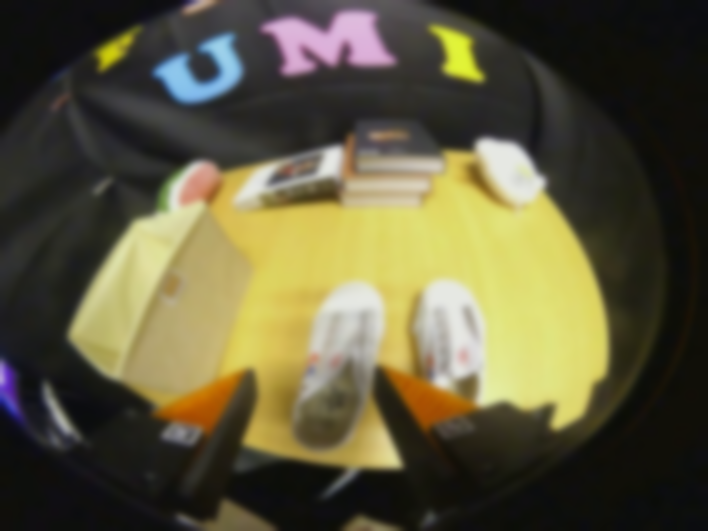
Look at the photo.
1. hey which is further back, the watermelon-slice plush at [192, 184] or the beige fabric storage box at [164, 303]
The watermelon-slice plush is the farther one.
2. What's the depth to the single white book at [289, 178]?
It's 48.2 cm away.
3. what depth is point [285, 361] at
It's about 29.6 cm away.
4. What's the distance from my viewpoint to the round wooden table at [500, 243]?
38.2 cm from the camera.
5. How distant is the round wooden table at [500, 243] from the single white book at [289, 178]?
Just about 44.8 cm.
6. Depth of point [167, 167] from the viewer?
69.0 cm from the camera.
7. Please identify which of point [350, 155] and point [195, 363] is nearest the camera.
Point [195, 363] is the nearer one.
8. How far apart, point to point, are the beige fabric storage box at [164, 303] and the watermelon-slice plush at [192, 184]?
Just about 49.4 cm.
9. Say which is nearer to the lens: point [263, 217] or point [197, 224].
Point [197, 224] is nearer the lens.
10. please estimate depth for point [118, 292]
It's 26.3 cm away.
